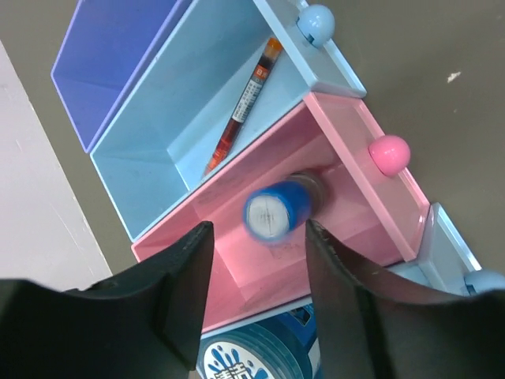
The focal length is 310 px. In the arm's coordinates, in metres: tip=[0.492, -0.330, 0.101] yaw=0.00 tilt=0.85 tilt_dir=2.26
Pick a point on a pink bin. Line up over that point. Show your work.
Pink bin: at (374, 199)
Where the gripper would land: (275, 221)
Error right in the picture ≈ 0.052 m
Error up in the picture ≈ 0.022 m
Picture right, in the arm's axes = (cos(yaw), sin(yaw)) = (cos(0.00), sin(0.00)) = (1.000, 0.000)
Picture up, in the arm's axes = (-sin(yaw), cos(yaw)) = (0.000, 1.000)
Move = error right × picture right + error up × picture up = 0.052 × (1.000, 0.000) + 0.022 × (0.000, 1.000) = (0.052, 0.022) m
Target = tip + move = (0.492, -0.330) + (0.052, 0.022) = (0.544, -0.308) m
Distance to move = √(0.052² + 0.022²) = 0.056 m
Lined up to begin with (within 0.02 m)? 0.056 ≥ 0.02, so no
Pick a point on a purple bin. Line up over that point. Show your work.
Purple bin: at (114, 37)
Where the gripper would land: (275, 221)
Error right in the picture ≈ -0.140 m
Error up in the picture ≈ 0.108 m
Picture right, in the arm's axes = (cos(yaw), sin(yaw)) = (cos(0.00), sin(0.00)) = (1.000, 0.000)
Picture up, in the arm's axes = (-sin(yaw), cos(yaw)) = (0.000, 1.000)
Move = error right × picture right + error up × picture up = -0.140 × (1.000, 0.000) + 0.108 × (0.000, 1.000) = (-0.140, 0.108) m
Target = tip + move = (0.492, -0.330) + (-0.140, 0.108) = (0.352, -0.222) m
Distance to move = √((-0.140)² + 0.108²) = 0.177 m
Lined up to begin with (within 0.02 m)? 0.177 ≥ 0.02, so no
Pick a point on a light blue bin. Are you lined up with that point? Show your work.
Light blue bin: at (151, 155)
Where the gripper would land: (275, 221)
Error right in the picture ≈ -0.140 m
Error up in the picture ≈ 0.020 m
Picture right, in the arm's axes = (cos(yaw), sin(yaw)) = (cos(0.00), sin(0.00)) = (1.000, 0.000)
Picture up, in the arm's axes = (-sin(yaw), cos(yaw)) = (0.000, 1.000)
Move = error right × picture right + error up × picture up = -0.140 × (1.000, 0.000) + 0.020 × (0.000, 1.000) = (-0.140, 0.020) m
Target = tip + move = (0.492, -0.330) + (-0.140, 0.020) = (0.352, -0.310) m
Distance to move = √((-0.140)² + 0.020²) = 0.141 m
Lined up (within 0.02 m)? 0.141 ≥ 0.02, so no
